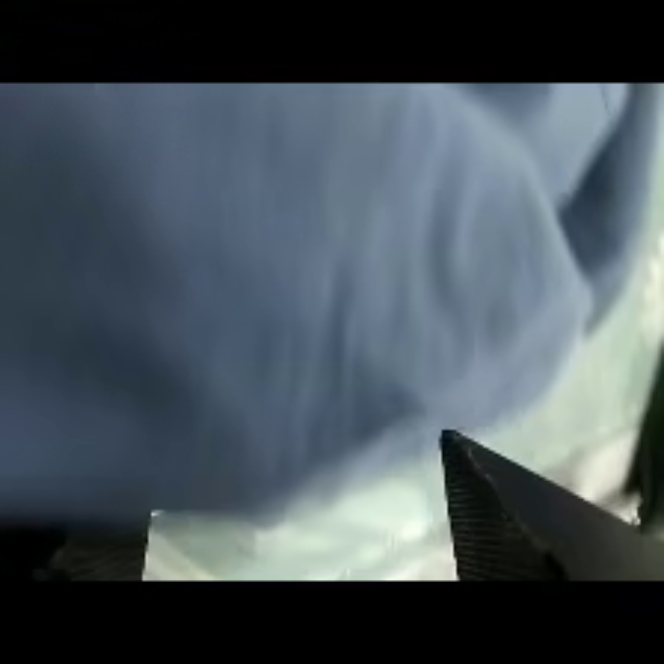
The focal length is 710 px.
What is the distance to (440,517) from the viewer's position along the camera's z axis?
0.37 m

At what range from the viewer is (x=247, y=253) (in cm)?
22.6

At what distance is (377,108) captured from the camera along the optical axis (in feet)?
0.84

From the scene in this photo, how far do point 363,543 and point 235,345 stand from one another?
0.440 ft

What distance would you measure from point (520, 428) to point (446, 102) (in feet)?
0.68

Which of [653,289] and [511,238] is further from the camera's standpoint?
[653,289]

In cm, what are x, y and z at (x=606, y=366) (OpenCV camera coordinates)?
(20.6, 1.6, 49.4)

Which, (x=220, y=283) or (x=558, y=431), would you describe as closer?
(x=220, y=283)

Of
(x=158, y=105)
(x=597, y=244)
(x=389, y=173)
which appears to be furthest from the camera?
(x=597, y=244)

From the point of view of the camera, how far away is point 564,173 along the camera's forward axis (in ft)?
1.23

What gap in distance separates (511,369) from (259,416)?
185mm

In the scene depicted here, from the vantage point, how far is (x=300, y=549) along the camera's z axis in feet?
0.94

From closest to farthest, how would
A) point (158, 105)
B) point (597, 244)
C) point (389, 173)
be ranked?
1. point (158, 105)
2. point (389, 173)
3. point (597, 244)

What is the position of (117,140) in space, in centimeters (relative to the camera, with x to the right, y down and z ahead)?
(-5.0, -5.3, 18.6)

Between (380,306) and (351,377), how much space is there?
0.100ft

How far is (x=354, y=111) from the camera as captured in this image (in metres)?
0.25

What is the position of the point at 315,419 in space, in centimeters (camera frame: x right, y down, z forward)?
(0.2, 2.9, 27.0)

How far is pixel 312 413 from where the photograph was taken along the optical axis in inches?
10.56

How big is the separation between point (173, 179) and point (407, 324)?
0.13 metres

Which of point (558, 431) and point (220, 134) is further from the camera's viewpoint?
point (558, 431)

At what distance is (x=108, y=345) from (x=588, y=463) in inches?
16.70

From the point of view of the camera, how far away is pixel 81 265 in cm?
18.6

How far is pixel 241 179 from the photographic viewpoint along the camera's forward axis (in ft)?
0.71
